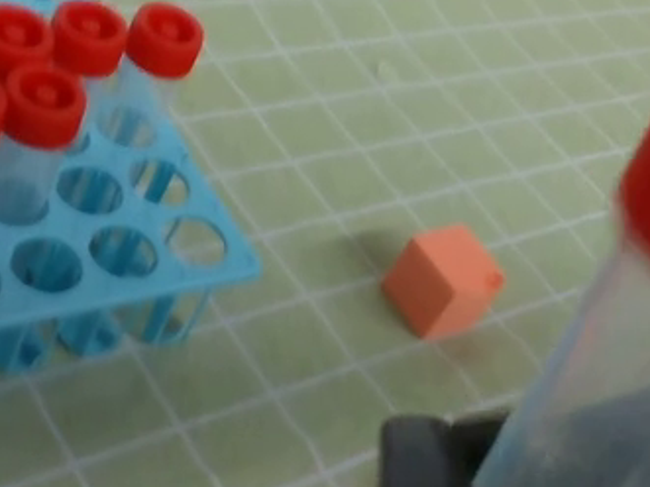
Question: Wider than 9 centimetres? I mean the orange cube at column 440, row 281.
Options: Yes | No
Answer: No

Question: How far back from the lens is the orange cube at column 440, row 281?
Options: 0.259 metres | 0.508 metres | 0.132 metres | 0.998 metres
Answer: 0.508 metres

